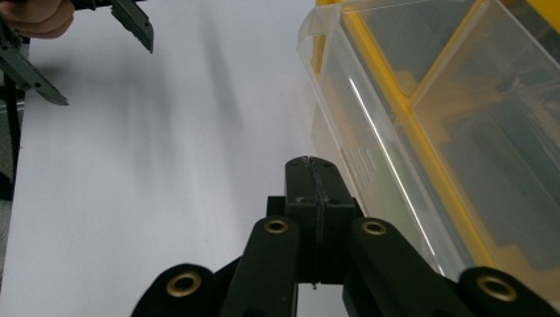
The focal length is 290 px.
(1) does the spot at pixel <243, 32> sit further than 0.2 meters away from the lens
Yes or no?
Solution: yes
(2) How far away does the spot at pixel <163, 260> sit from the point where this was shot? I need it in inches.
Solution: 9.8
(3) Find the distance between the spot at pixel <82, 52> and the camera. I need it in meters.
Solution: 0.348
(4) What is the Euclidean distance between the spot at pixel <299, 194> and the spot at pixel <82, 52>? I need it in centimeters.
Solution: 38.5
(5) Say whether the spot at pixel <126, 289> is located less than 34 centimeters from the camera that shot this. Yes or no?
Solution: yes
